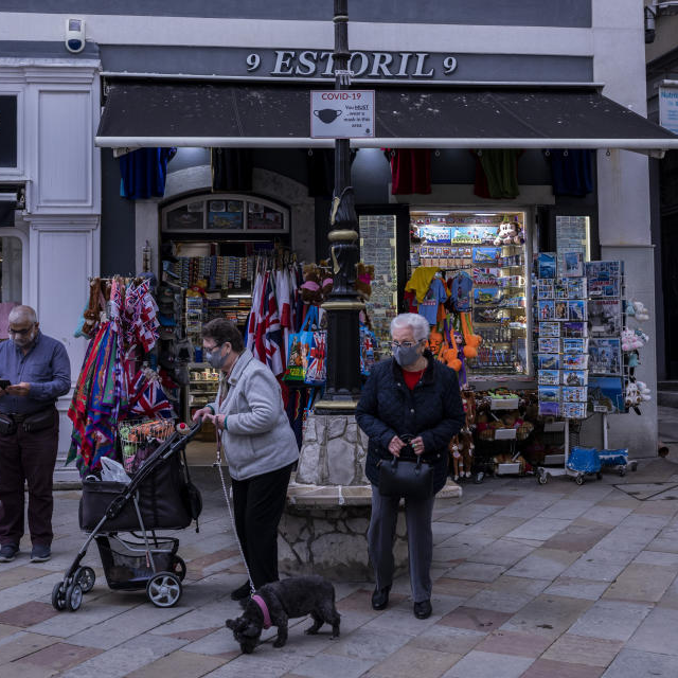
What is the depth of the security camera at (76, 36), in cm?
927.3
